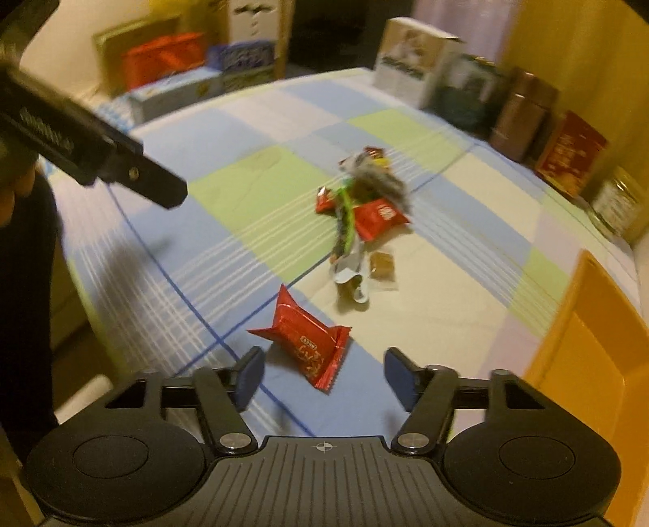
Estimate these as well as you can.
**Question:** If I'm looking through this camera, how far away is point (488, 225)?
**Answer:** 13.9 inches, roughly.

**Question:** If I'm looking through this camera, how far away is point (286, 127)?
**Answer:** 16.3 inches, roughly.

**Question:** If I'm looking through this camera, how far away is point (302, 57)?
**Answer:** 34.1 inches, roughly.

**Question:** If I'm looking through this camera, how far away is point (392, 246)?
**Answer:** 11.7 inches, roughly.

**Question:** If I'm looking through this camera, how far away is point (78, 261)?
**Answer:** 9.0 inches, roughly.

